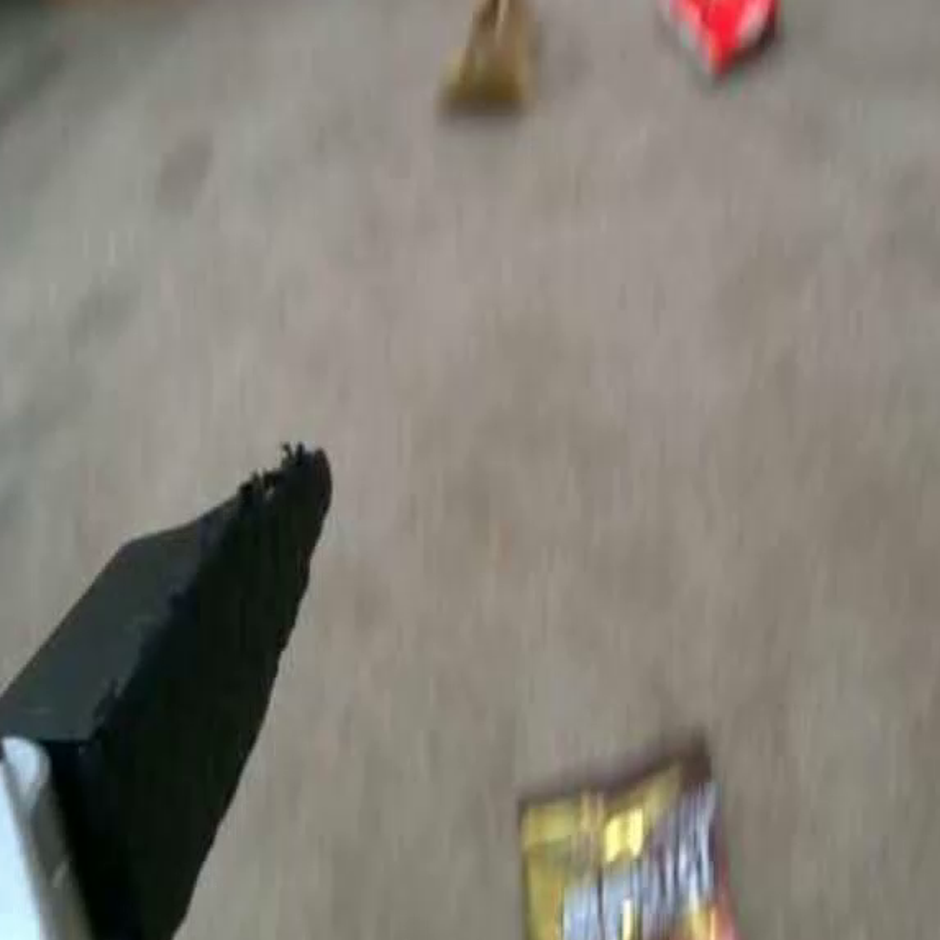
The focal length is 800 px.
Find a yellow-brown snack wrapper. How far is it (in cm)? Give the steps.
Pixel: (625, 863)
Opposite edges: (524, 880), (725, 871)
Apparent span = sqrt((725 - 524)^2 + (880 - 871)^2) = 201 px
Physical span ≈ 7.3 cm
Distance = focal length * physical span / apparent span = 800 * 7.3 / 201 = 29.1 cm
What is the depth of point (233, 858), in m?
0.32
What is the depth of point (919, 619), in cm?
33.3
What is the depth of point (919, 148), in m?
0.54
